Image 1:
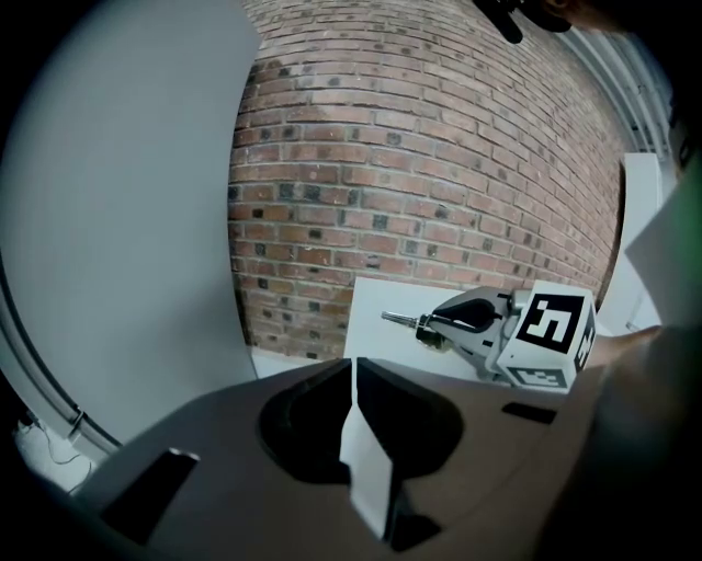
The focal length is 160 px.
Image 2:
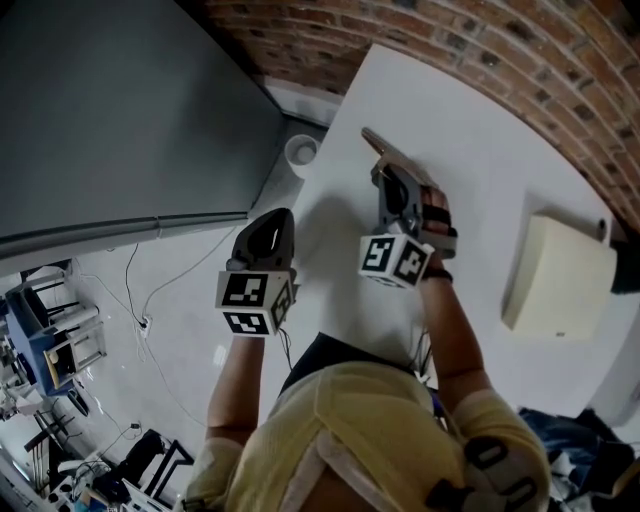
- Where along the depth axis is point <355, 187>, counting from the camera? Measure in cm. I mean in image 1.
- 37 centimeters.
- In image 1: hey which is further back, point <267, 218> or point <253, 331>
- Point <253, 331>.
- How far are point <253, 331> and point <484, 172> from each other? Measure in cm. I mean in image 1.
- 92 centimeters.
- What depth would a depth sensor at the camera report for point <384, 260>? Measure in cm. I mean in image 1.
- 45 centimeters.
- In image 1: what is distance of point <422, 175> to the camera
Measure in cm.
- 36 centimeters.
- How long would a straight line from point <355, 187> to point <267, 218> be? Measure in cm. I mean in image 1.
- 25 centimeters.
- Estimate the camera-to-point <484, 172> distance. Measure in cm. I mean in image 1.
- 34 centimeters.
